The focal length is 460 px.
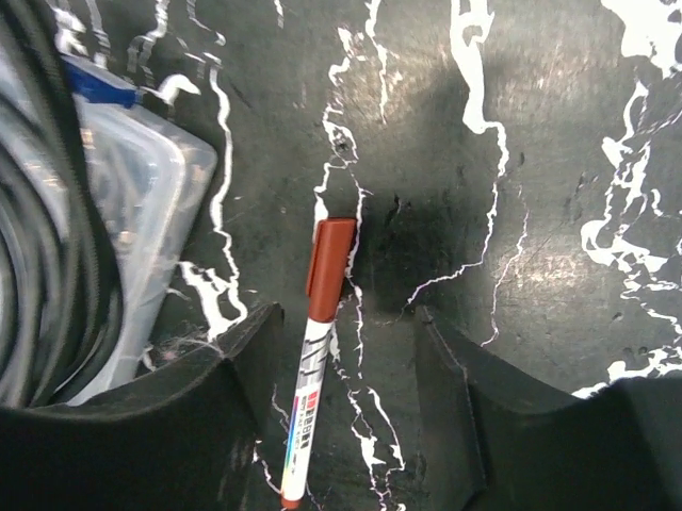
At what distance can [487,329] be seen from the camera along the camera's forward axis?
0.177 metres

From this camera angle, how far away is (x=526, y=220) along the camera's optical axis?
0.161 metres

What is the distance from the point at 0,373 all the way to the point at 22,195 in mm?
61

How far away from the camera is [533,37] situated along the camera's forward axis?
0.144 metres

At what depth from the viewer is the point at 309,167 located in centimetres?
17.3

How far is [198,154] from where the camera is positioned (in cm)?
16.9

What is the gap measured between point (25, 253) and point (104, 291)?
25 millimetres

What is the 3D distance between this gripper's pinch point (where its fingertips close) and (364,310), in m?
0.037

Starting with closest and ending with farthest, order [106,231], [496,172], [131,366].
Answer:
[106,231] → [496,172] → [131,366]

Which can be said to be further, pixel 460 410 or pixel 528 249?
pixel 528 249

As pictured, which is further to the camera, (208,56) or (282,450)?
(282,450)

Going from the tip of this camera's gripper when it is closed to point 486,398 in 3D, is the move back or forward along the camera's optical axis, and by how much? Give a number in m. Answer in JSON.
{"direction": "back", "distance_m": 0.080}

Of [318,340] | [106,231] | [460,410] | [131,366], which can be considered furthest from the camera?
[131,366]

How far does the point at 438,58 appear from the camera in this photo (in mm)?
152

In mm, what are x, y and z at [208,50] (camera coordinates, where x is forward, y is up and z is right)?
(169, 74, -47)

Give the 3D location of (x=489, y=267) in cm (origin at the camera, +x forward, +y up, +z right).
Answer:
(16.9, -0.5, 5.6)

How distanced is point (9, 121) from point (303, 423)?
147mm

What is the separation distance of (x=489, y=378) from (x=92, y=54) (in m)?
0.183

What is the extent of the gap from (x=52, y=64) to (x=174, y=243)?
0.238 ft

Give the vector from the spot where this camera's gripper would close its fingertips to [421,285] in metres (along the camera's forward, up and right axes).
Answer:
(0.028, 0.007, 0.030)

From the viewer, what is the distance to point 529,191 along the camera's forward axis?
0.158m

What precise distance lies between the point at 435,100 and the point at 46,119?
11.6 centimetres

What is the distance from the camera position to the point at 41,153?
0.447 ft

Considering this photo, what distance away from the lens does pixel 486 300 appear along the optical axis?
0.173 m

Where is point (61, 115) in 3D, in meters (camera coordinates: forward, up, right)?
(0.129, 0.038, -0.075)

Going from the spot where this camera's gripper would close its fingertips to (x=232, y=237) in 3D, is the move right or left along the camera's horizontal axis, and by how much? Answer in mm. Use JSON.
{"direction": "left", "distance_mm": 45}
